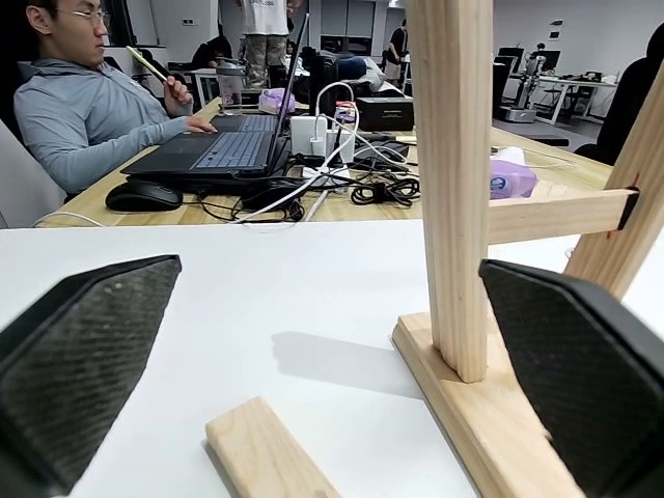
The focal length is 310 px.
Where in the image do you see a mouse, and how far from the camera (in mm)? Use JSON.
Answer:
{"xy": [143, 196], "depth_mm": 496}

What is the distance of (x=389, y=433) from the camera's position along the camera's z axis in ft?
0.703

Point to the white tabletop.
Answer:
[259,280]

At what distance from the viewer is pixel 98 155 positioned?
783 mm

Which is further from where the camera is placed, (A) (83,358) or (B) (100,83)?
(B) (100,83)

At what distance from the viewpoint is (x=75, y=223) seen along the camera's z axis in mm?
469

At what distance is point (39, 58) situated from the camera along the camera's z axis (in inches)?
33.31

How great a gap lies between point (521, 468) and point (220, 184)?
21.82 inches

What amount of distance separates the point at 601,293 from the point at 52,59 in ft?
4.184

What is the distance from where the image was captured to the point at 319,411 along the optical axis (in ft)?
0.743

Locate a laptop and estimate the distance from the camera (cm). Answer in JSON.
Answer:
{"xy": [213, 154], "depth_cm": 68.0}

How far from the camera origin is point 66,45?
2.759ft

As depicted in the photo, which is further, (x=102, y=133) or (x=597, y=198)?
(x=102, y=133)

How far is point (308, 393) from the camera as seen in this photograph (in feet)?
0.780

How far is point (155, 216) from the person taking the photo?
1.637 ft

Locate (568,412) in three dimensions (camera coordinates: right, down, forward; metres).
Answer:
(0.047, 0.030, 0.062)

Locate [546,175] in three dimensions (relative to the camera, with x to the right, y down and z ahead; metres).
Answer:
(0.518, -0.198, 0.756)

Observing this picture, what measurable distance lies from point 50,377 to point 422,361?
23.0cm

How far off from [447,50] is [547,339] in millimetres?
123

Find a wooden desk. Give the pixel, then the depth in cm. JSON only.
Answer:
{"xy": [354, 211], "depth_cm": 53.9}

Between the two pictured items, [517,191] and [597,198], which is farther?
[517,191]
